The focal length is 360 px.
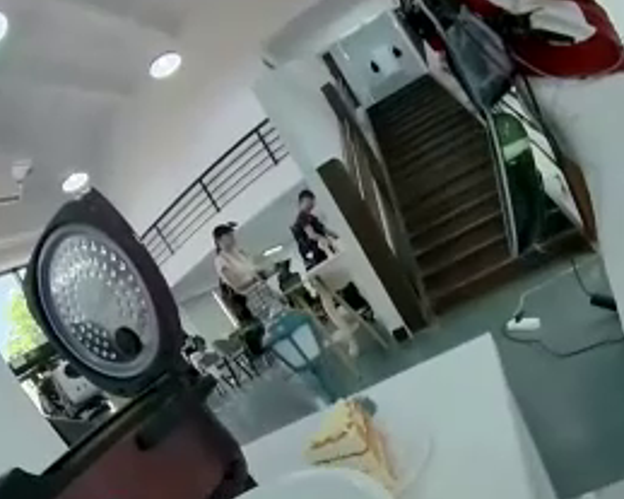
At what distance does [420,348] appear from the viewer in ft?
6.918

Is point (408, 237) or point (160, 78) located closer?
point (408, 237)

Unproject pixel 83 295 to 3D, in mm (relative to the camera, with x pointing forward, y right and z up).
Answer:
(530, -339, -47)

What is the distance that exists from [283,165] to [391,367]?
4.814 m

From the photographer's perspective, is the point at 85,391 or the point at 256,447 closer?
the point at 256,447

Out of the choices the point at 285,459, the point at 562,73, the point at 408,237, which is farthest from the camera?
the point at 408,237

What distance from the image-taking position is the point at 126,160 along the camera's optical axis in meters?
6.828

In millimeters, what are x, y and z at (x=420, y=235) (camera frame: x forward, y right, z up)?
(3172, 926, 154)

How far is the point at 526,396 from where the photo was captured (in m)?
1.007

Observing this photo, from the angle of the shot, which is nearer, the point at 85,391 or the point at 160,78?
the point at 85,391

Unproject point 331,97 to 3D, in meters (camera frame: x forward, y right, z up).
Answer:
(4.544, 0.178, 1.812)

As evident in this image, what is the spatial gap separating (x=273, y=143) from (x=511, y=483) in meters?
6.556

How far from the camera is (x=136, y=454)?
0.304 meters

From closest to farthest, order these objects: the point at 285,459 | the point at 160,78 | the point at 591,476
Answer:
the point at 285,459, the point at 591,476, the point at 160,78

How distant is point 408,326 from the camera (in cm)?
241.3

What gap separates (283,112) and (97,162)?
5.589 meters

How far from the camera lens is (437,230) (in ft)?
10.040

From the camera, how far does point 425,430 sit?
0.331 meters

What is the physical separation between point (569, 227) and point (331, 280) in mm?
1723

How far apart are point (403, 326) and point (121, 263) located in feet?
7.196

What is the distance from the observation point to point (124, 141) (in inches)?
265.78

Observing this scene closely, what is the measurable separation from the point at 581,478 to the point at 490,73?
1053 mm

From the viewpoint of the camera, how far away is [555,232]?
2.211m
